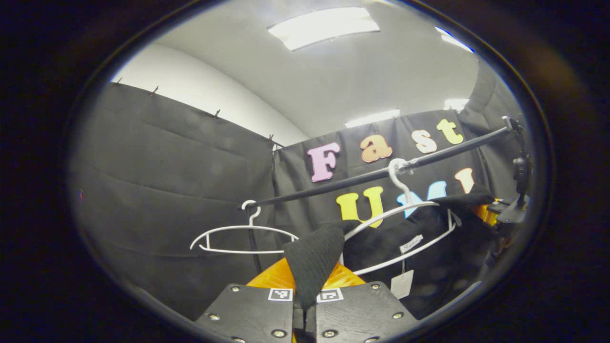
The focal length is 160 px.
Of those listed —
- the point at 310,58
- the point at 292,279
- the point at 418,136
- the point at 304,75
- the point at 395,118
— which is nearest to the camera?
the point at 292,279

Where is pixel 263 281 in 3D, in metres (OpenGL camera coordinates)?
(-0.026, -0.077, -0.070)

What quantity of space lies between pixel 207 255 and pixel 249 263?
307 mm

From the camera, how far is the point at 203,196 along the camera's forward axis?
73.3 cm

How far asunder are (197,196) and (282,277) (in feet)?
2.816

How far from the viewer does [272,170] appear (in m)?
1.348

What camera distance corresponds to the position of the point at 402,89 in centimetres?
169.6

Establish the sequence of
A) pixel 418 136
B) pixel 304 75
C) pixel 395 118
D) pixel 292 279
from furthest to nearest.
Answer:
pixel 304 75 > pixel 395 118 > pixel 418 136 > pixel 292 279

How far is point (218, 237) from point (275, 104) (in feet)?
7.376

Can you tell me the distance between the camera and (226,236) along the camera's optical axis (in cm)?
76.8

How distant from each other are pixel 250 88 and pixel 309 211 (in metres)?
2.071

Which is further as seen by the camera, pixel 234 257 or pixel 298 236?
pixel 298 236

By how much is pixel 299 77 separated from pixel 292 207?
6.291 feet

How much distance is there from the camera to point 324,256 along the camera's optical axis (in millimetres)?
98

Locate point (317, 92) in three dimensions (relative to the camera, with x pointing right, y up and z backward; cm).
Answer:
(19.1, 140.7, -203.3)

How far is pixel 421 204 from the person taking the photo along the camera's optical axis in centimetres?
22.1

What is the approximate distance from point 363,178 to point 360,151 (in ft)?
2.992

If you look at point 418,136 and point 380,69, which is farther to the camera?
point 380,69

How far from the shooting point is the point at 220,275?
0.593m

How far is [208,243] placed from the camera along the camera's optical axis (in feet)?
1.182

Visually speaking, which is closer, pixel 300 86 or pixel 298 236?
pixel 298 236

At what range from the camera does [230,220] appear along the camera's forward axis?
81.6 centimetres

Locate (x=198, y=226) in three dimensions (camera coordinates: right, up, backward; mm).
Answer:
(-574, -328, -633)
